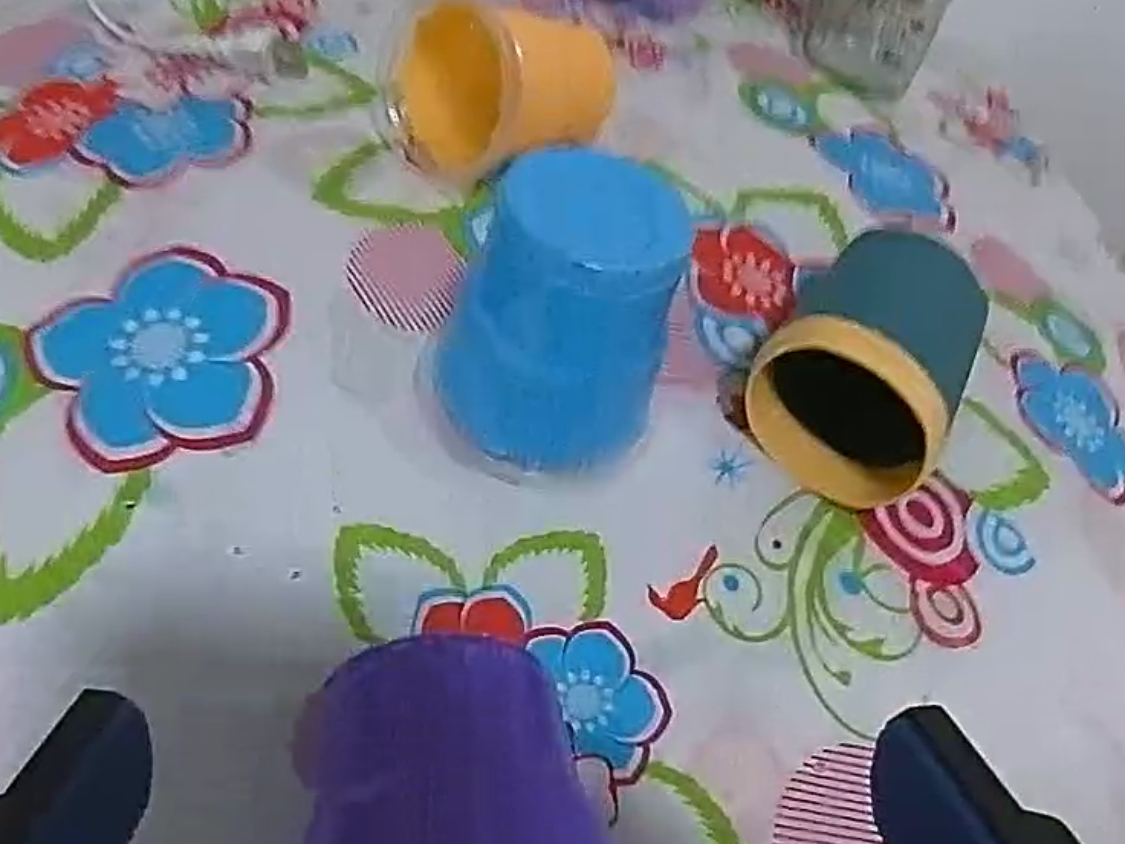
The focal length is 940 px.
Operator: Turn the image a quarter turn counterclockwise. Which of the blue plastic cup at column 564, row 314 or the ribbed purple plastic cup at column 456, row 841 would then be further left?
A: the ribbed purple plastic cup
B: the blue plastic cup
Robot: B: the blue plastic cup
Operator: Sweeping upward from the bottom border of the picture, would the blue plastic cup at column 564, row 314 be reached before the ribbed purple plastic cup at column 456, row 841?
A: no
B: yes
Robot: A: no
